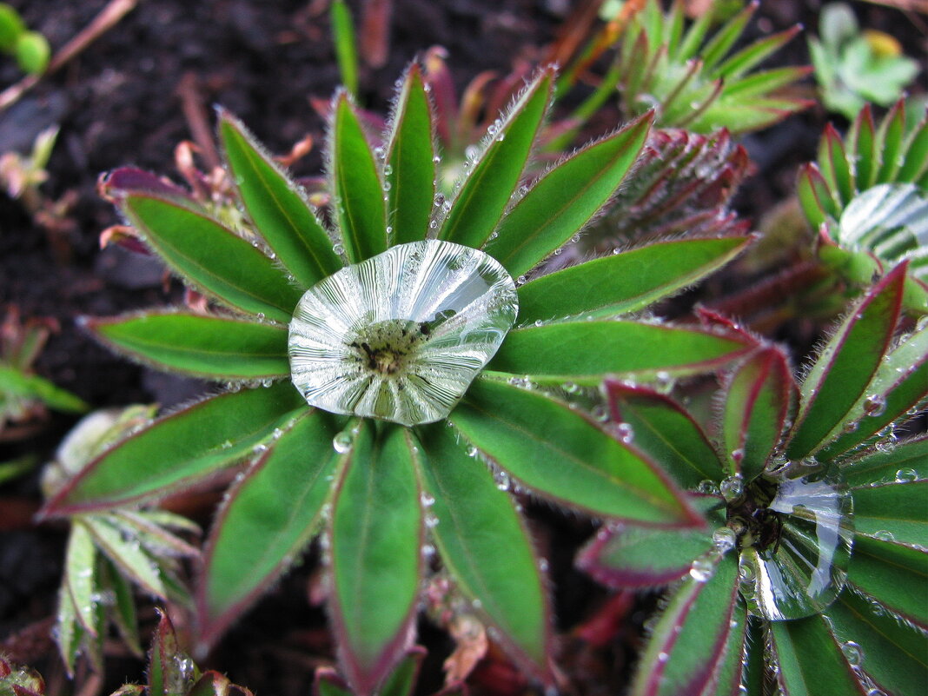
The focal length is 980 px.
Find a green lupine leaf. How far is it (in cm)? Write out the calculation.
Pixel: (612, 350)
Endpoints: (494, 355), (745, 348)
Size in the image = √((745 - 494)² + (355 - 348)²) = 251 px
True size ≈ 2.0 cm
Distance = focal length · true size / size in the image = 980 · 2.0 / 251 = 7.8 cm
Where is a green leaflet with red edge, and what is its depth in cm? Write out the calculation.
Pixel: (486, 546)
Endpoints: (427, 426), (546, 679)
Size in the image = √((546 - 427)² + (679 - 426)²) = 280 px
True size ≈ 2.2 cm
Distance = focal length · true size / size in the image = 980 · 2.2 / 280 = 7.7 cm
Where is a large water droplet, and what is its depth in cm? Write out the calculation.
Pixel: (400, 332)
Endpoints: (292, 379), (513, 284)
Size in the image = √((513 - 292)² + (379 - 284)²) = 241 px
True size ≈ 2.2 cm
Distance = focal length · true size / size in the image = 980 · 2.2 / 241 = 8.9 cm
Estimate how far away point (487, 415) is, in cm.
8.4
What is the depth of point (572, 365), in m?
0.081
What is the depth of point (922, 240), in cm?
10.8
